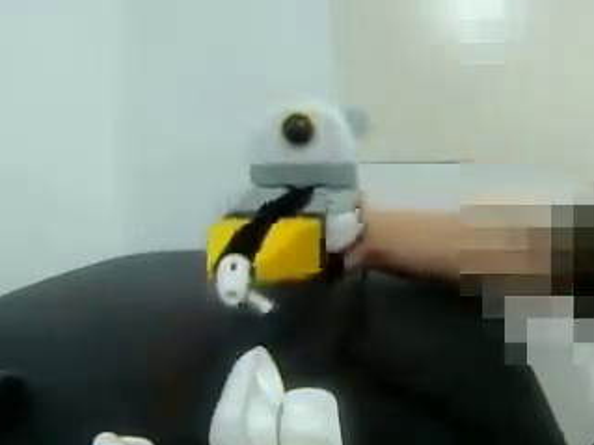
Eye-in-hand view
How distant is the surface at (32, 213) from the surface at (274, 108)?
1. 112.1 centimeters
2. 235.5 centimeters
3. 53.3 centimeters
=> 3
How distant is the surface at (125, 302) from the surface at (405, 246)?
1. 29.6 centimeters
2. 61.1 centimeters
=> 1
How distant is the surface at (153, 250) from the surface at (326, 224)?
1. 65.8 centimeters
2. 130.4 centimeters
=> 1
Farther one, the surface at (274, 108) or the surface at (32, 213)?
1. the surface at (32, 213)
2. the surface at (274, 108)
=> 1
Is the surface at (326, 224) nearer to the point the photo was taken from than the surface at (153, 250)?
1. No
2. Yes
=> 2
